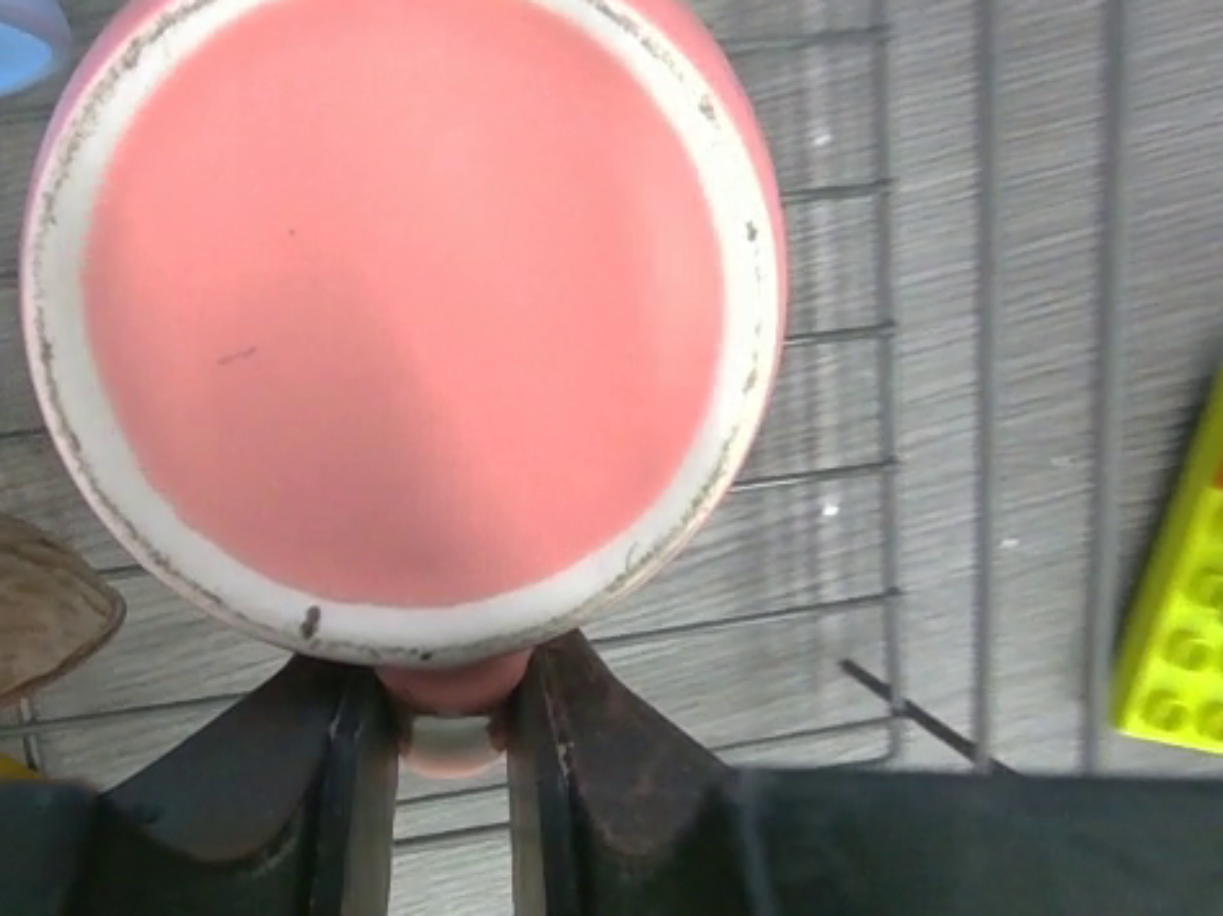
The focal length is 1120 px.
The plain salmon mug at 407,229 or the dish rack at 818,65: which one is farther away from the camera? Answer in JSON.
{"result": "dish rack"}
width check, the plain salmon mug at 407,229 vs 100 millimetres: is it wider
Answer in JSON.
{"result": false}
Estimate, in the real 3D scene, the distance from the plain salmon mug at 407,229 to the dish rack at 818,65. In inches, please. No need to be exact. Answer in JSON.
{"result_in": 8}
